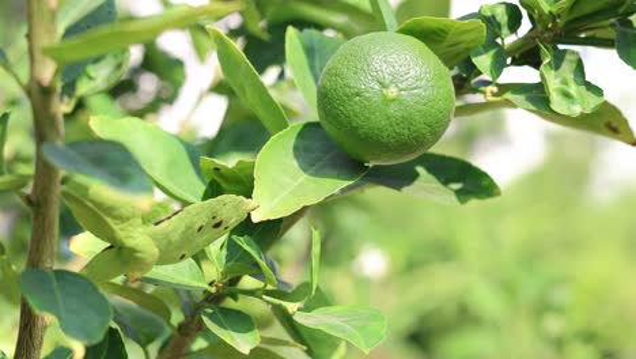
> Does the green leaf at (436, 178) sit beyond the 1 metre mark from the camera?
No.
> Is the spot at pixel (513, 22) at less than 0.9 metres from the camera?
Yes.
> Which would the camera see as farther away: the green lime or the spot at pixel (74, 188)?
The green lime.
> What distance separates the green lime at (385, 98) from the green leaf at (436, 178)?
0.061 metres.
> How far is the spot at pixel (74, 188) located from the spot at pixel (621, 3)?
0.216 metres.
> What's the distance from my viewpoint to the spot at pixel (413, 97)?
0.462 metres.
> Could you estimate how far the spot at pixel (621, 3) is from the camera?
0.485 metres.
